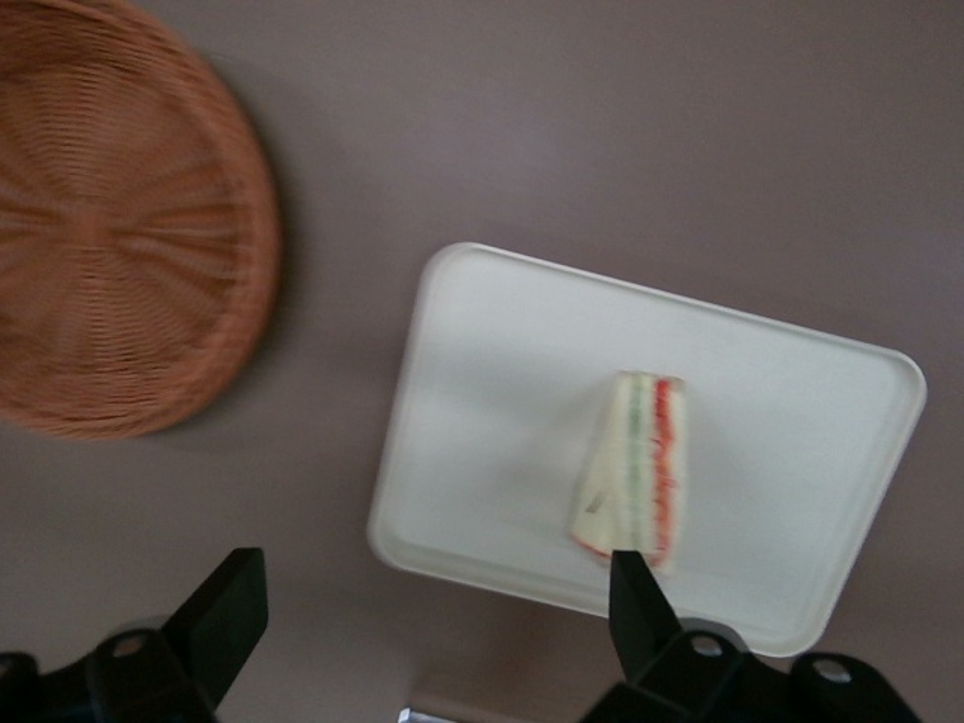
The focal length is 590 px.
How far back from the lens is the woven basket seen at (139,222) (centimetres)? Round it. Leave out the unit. 41
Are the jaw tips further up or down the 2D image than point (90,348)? down
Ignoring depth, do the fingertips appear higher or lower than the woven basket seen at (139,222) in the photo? lower
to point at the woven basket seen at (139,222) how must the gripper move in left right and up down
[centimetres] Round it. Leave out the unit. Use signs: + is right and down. (-23, -11)
